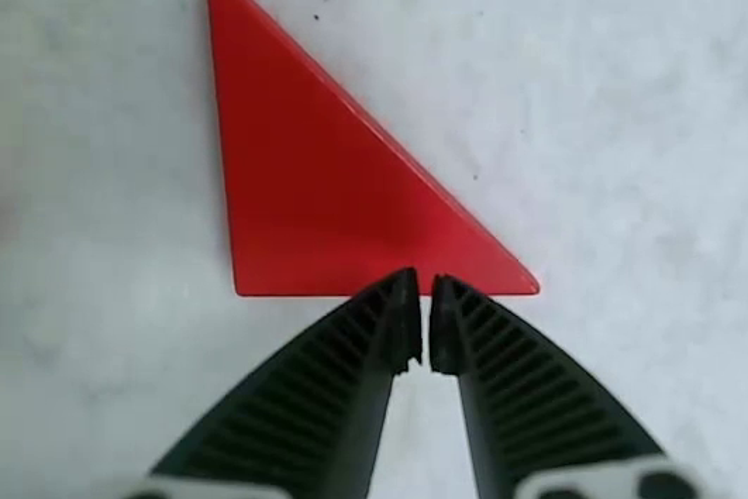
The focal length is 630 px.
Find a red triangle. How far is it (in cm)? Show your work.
Position in the image: (317, 178)
Edges: (232, 273), (379, 124)
Size in pixels = √((379 - 232)² + (273 - 124)²) = 209 px
Real size ≈ 4.8 cm
Distance from the camera = focal length × real size / size in pixels = 630 × 4.8 / 209 = 14.5 cm
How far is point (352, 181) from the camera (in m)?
0.138
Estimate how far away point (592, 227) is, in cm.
14.4
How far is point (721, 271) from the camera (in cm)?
14.6
